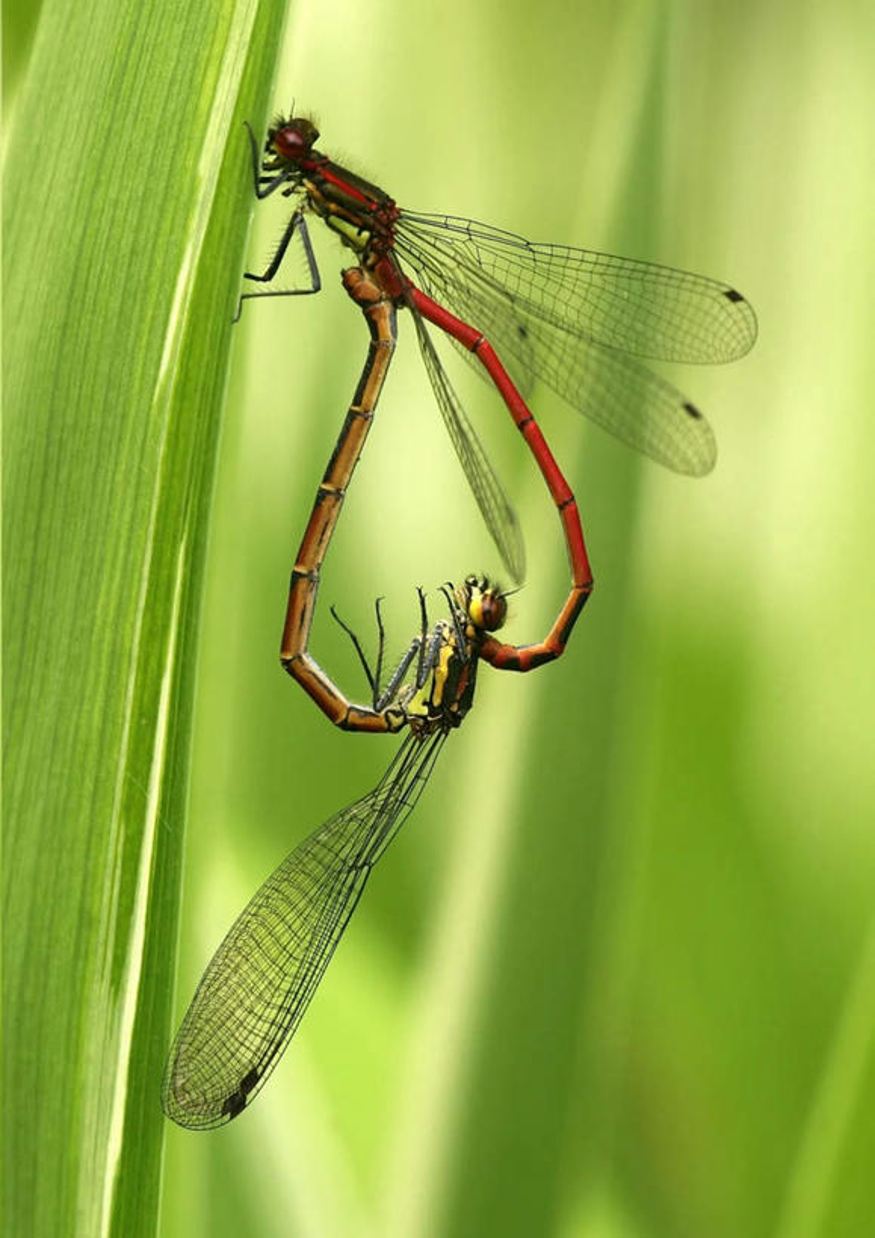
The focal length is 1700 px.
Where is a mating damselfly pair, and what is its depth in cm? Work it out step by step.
Position in the image: (443, 661)
Opposite edges: (224, 1122), (541, 245)
Apparent size = √((541 − 224)² + (1122 − 245)²) = 933 px
Actual size ≈ 4.7 cm
Distance = focal length × actual size / apparent size = 1700 × 4.7 / 933 = 8.6 cm
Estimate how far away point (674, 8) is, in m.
0.091
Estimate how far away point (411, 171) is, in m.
0.088
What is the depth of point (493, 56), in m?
0.090
